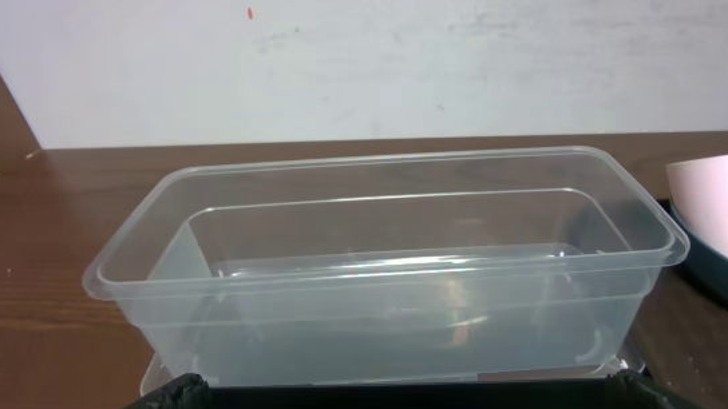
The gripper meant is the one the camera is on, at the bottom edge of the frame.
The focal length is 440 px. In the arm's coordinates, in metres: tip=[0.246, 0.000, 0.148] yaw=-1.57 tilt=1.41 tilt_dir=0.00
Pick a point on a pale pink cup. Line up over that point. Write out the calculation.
Pale pink cup: at (727, 187)
Where the gripper would land: below the image
Gap right in the image ≈ 0.228 m
Gap up in the image ≈ 0.215 m
Image right, in the arm's axes = (cos(yaw), sin(yaw)) = (cos(-1.57), sin(-1.57)) = (0.001, -1.000)
Image up, in the arm's axes = (-sin(yaw), cos(yaw)) = (1.000, 0.001)
Move = gap right × image right + gap up × image up = 0.228 × (0.001, -1.000) + 0.215 × (1.000, 0.001) = (0.215, -0.228) m
Goal = tip + move = (0.246, 0.000) + (0.215, -0.228) = (0.461, -0.228) m
Distance to move = √(0.215² + (-0.228)²) = 0.313 m
Already lined up (within 0.02 m)? 0.313 ≥ 0.02, so no
